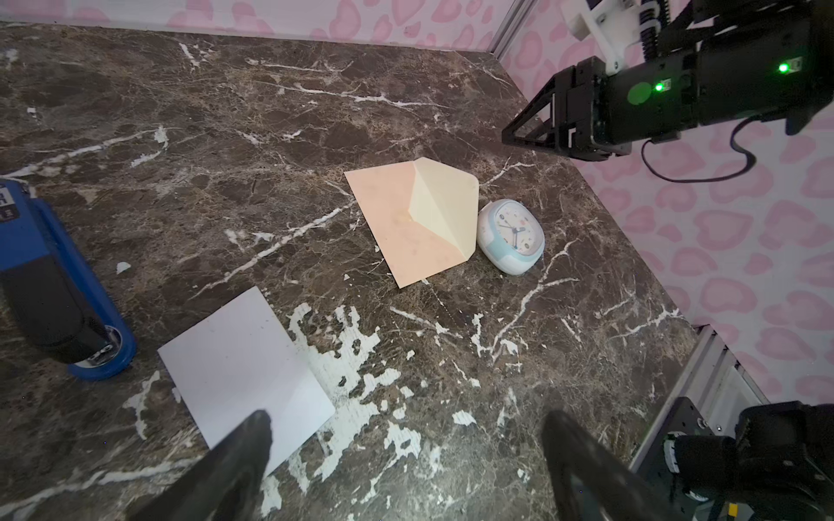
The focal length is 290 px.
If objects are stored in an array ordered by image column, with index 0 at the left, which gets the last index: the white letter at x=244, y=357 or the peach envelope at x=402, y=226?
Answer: The peach envelope.
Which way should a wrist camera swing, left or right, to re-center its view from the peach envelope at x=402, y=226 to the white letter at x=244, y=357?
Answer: Left.
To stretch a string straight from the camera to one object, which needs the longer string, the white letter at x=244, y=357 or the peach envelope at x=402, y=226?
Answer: The peach envelope.
